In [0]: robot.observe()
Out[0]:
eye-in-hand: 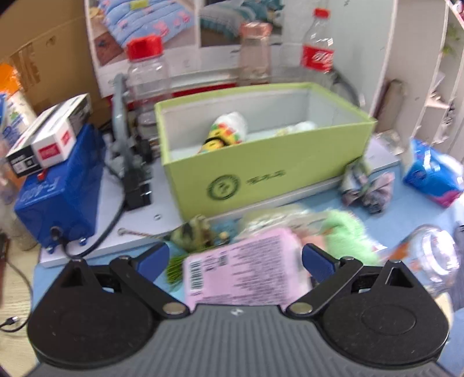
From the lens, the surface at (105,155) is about thirty-three centimetres away.
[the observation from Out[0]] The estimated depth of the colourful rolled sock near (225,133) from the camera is twenty-nine centimetres.
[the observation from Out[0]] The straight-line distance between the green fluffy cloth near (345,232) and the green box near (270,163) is ten centimetres.
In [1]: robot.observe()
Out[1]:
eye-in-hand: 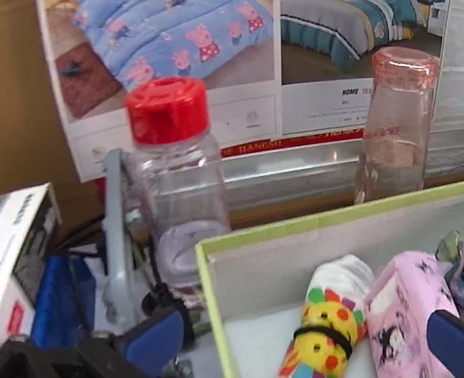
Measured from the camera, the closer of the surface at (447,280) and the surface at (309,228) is the surface at (447,280).
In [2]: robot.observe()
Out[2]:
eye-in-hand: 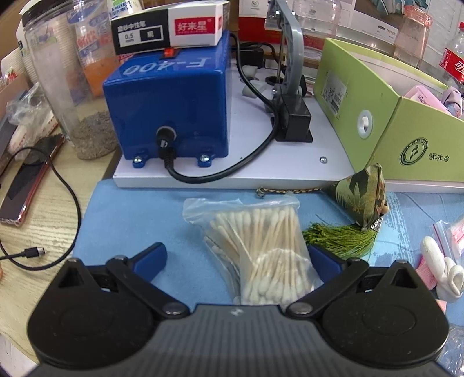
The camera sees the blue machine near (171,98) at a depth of fourteen centimetres.
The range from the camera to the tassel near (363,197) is fifteen centimetres.
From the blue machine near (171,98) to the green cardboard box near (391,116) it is sixteen centimetres.
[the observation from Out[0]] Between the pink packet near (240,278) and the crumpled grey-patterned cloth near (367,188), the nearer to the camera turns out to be the pink packet.
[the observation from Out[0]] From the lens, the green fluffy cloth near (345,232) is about eighteen centimetres away.
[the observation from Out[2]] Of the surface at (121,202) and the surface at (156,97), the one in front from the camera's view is the surface at (156,97).
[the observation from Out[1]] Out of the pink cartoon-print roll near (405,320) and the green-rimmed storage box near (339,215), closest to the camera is the pink cartoon-print roll.
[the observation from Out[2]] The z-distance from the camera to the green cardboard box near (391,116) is twelve centimetres.
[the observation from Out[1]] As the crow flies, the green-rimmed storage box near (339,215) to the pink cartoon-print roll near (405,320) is nine centimetres.
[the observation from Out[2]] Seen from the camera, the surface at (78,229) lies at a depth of fifteen centimetres.
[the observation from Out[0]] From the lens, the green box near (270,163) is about twenty-two centimetres away.
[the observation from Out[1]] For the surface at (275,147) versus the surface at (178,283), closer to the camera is the surface at (178,283).
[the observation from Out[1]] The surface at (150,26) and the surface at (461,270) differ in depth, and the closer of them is the surface at (461,270).
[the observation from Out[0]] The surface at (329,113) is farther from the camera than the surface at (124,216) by eight centimetres.
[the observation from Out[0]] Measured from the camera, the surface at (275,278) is thirteen centimetres away.
